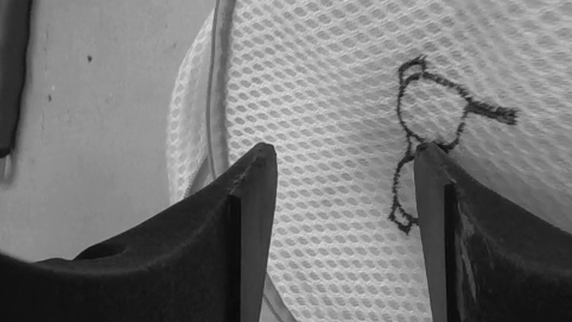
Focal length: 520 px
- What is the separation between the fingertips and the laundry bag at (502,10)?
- 2.3 inches
